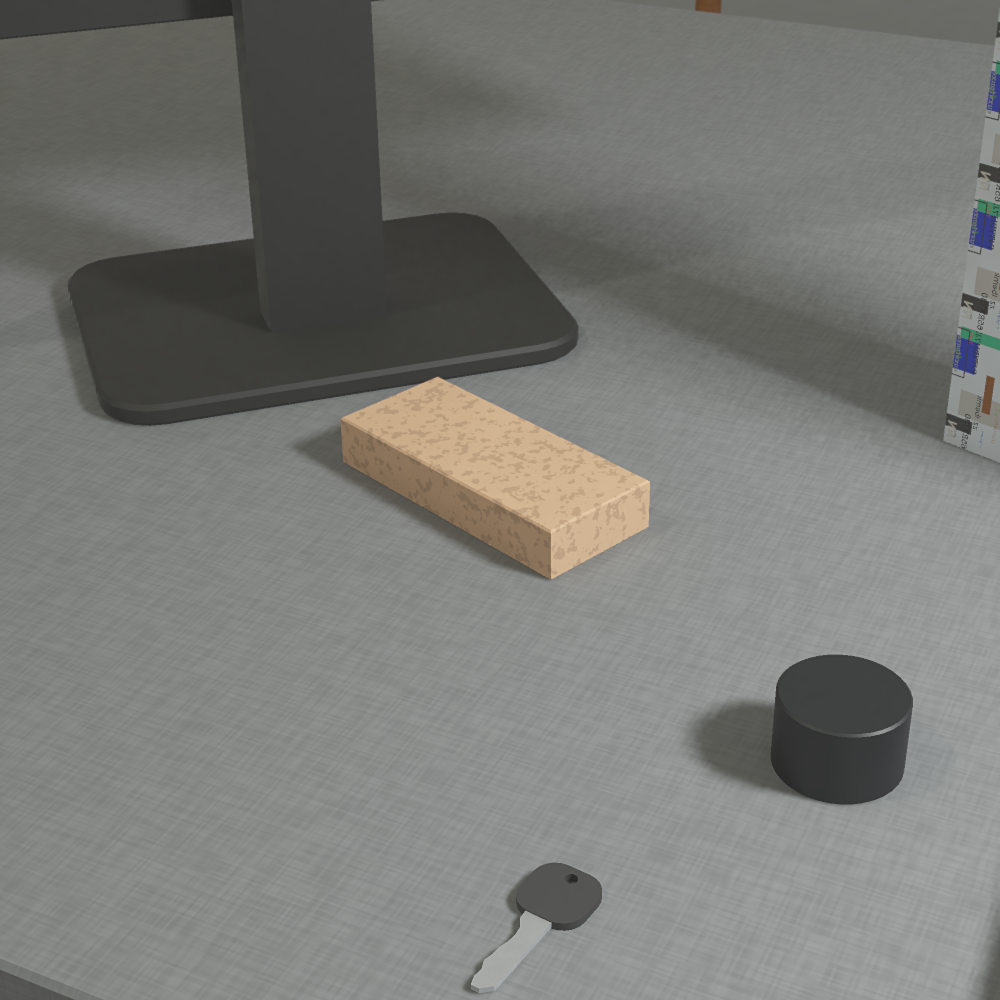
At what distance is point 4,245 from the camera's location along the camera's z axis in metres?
0.932

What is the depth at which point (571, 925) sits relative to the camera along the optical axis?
0.500m

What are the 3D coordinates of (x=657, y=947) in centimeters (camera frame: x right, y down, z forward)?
(4.4, 12.5, 49.5)

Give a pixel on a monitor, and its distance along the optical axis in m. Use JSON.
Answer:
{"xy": [307, 244], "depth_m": 0.797}

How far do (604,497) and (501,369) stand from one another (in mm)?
153

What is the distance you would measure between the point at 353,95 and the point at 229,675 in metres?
0.288

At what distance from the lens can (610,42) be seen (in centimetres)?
122.4

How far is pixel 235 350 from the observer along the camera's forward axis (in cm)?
79.8

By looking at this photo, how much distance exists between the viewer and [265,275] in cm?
80.0

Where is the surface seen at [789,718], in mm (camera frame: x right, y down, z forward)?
(88, 66, 540)

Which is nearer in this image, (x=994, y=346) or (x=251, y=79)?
(x=994, y=346)

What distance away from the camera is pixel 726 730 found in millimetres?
576

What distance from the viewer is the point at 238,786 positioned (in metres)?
0.556

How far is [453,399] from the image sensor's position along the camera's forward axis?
73.0cm

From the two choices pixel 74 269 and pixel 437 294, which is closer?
pixel 437 294

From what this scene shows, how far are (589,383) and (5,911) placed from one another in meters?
0.372

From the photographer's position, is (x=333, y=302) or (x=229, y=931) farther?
(x=333, y=302)

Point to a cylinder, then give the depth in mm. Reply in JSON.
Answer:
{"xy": [841, 729], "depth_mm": 532}

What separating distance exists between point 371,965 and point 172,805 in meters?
0.094
